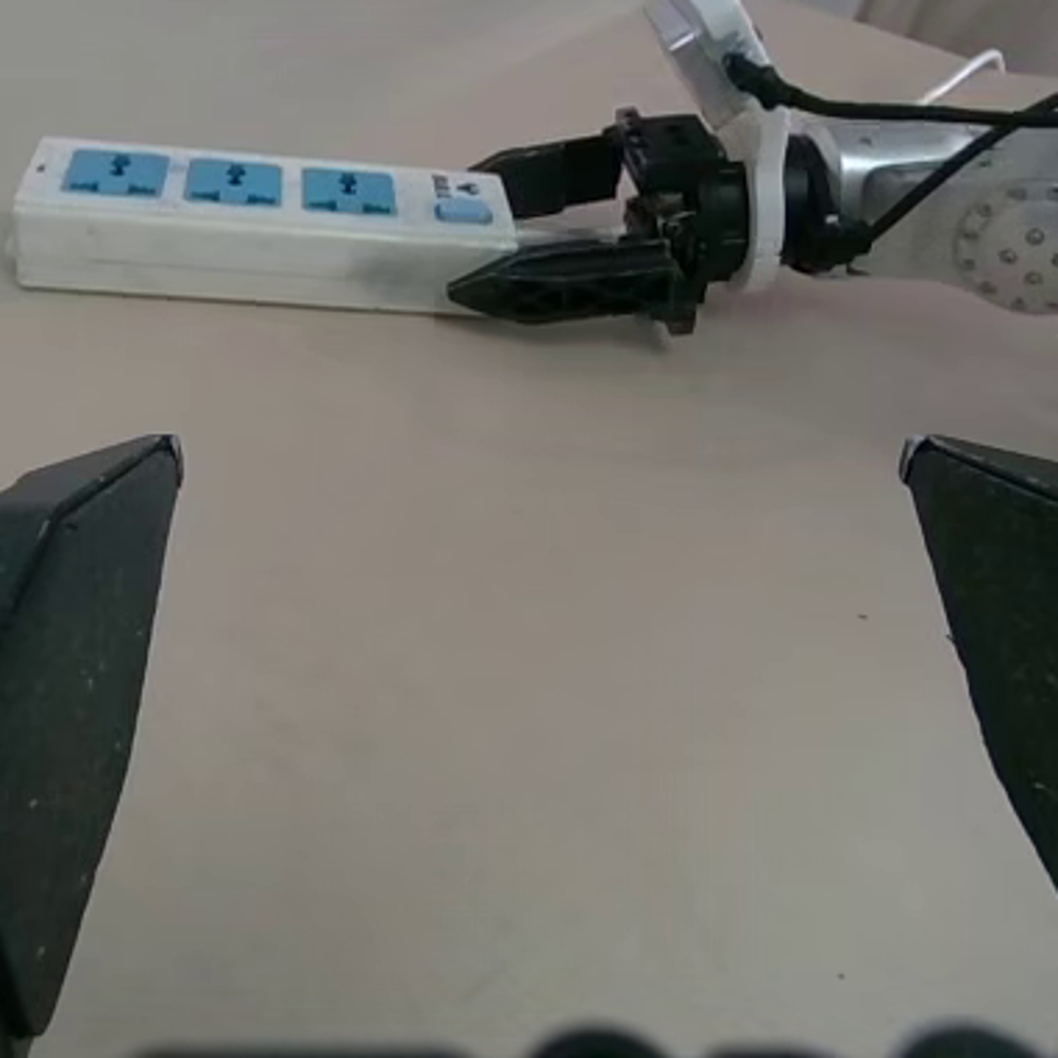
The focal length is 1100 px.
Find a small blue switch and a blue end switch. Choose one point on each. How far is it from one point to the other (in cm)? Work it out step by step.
Small blue switch: at (96, 168), depth ≈ 39.4 cm
Blue end switch: at (215, 179), depth ≈ 39.5 cm
Difference in the image plane ≈ 4.3 cm
Depth difference = 39.5 - 39.4 = 0.1 cm
Straight-line distance = √(difference in the image plane² + depth difference²) = √(4.3² + 0.1²) = 4.3 cm
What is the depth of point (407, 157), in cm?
48.9
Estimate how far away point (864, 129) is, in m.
0.383
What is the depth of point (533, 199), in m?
0.433
